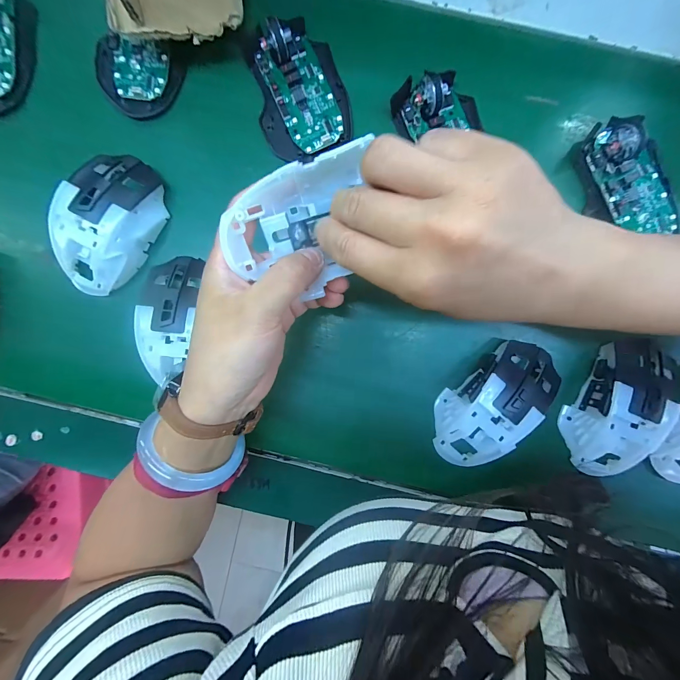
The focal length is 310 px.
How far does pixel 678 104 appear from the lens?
27.6 cm

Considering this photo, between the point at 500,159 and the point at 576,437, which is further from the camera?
the point at 576,437

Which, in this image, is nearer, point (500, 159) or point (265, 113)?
point (500, 159)

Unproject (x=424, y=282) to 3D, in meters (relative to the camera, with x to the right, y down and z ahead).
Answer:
(0.034, -0.023, 0.125)

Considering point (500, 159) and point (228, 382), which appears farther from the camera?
point (228, 382)

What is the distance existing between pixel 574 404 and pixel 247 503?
0.296 m

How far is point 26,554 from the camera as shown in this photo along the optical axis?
1.903 ft

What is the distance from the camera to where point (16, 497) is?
0.511 metres

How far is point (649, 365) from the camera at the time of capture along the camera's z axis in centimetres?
24.6

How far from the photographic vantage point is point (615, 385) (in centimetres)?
24.0

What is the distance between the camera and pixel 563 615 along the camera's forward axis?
14.7 cm

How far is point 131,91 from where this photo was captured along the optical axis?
0.862ft

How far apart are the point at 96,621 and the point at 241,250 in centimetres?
23.9

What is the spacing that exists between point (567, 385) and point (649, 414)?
54 millimetres

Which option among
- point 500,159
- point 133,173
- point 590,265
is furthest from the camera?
point 133,173

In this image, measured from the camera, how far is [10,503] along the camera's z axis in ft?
1.641

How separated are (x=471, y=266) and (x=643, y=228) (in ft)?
0.816

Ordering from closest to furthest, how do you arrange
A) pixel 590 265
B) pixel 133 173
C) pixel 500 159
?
pixel 500 159 → pixel 590 265 → pixel 133 173

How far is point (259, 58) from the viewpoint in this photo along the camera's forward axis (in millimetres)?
255

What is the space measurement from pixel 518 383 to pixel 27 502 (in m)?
0.765

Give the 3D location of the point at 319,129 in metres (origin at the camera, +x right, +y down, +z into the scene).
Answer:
(-0.017, -0.176, 0.262)

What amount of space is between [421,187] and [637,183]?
26.1 cm

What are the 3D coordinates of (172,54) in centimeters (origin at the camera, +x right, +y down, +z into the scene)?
(-13.9, -23.8, 26.2)
